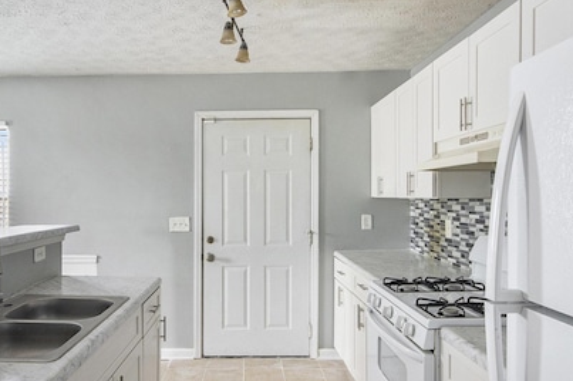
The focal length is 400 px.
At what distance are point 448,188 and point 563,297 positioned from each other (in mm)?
1778

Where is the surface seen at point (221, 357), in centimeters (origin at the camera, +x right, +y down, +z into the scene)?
(-57, 143, 333)

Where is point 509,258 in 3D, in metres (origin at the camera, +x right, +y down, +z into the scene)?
(0.49, 0.15, 0.97)

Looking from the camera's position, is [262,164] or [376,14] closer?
[376,14]

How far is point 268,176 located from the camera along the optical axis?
3.43 metres

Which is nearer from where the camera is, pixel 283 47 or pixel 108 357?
pixel 108 357

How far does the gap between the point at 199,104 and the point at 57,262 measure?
1.78m

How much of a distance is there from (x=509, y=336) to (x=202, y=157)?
9.20ft

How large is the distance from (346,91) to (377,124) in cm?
41

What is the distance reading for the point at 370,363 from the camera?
217cm

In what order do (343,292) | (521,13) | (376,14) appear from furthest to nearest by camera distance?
(343,292) > (376,14) > (521,13)

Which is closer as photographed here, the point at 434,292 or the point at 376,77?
the point at 434,292

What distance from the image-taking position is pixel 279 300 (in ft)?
11.2

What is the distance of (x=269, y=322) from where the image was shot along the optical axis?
339cm

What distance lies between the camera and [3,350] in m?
1.37

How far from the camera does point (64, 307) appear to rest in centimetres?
173

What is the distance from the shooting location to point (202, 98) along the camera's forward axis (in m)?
3.42

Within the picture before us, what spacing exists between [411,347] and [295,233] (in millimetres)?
1863

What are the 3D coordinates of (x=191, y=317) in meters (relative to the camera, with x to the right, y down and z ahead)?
(-0.83, 1.09, 3.33)

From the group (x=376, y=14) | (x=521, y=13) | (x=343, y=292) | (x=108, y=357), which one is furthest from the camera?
(x=343, y=292)

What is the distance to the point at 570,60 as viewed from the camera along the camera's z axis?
83 centimetres

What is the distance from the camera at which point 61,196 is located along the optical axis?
3.29 metres

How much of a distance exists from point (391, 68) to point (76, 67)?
2.62m
